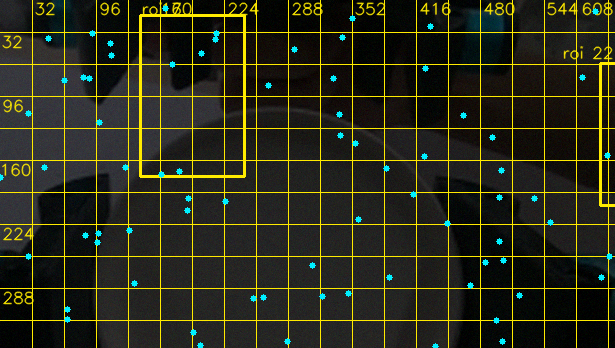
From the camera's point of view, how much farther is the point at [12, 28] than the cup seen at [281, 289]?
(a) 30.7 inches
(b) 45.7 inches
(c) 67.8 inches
c
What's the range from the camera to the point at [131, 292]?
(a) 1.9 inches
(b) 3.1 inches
b
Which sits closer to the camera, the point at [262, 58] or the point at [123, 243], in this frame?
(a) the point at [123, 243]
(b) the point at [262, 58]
a
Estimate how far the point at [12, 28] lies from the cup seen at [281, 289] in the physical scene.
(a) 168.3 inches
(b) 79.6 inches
b
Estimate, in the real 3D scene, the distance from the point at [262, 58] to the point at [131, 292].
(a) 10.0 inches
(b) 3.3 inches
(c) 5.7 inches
c
